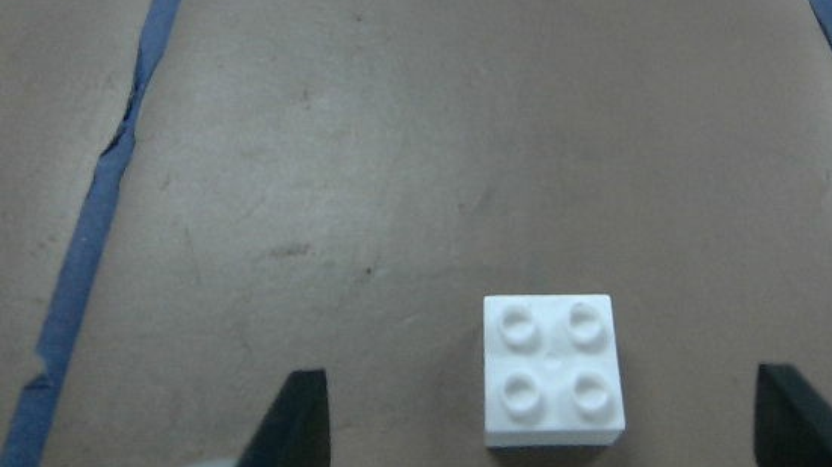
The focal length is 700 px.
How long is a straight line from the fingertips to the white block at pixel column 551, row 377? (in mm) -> 4 mm away.
